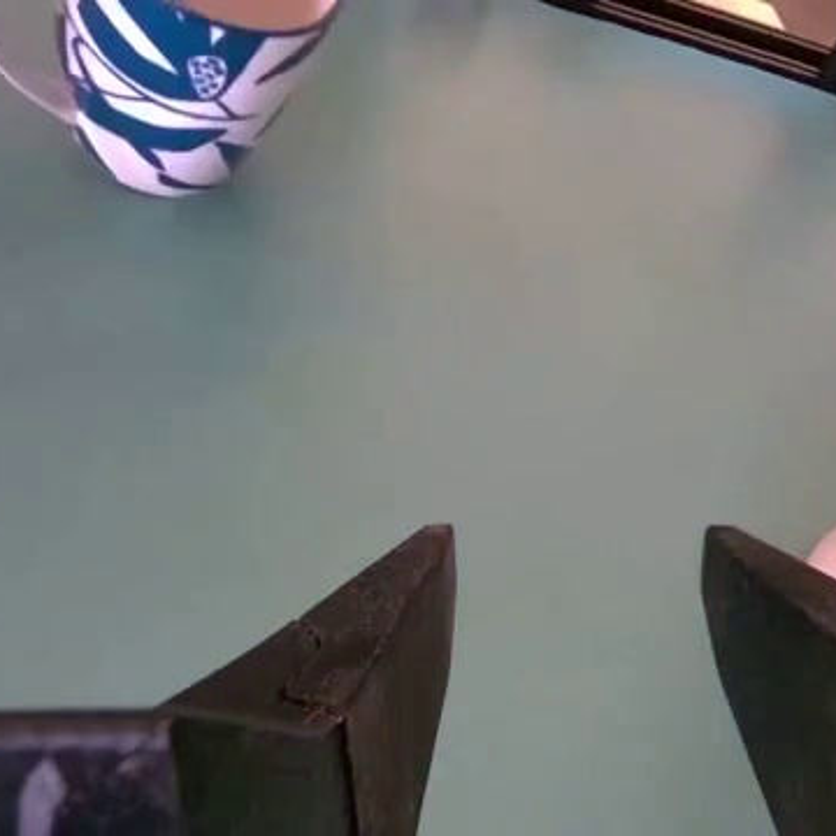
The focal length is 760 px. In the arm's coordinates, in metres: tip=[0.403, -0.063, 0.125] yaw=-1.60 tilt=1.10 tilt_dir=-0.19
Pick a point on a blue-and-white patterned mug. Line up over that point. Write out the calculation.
Blue-and-white patterned mug: pixel (168, 91)
Spot straight below the gripper: (410, 798)
Offset right in the picture ≈ -0.114 m
Offset up in the picture ≈ 0.190 m
Picture right, in the arm's axes = (cos(yaw), sin(yaw)) = (cos(-1.60), sin(-1.60)) = (-0.029, -1.000)
Picture up, in the arm's axes = (-sin(yaw), cos(yaw)) = (1.000, -0.029)
Move = offset right × picture right + offset up × picture up = -0.114 × (-0.029, -1.000) + 0.190 × (1.000, -0.029) = (0.193, 0.108) m
Goal = tip + move = (0.403, -0.063) + (0.193, 0.108) = (0.596, 0.045) m
Length of the move = √(0.193² + 0.108²) = 0.221 m
Lined up already (within 0.02 m)? 0.221 ≥ 0.02, so no
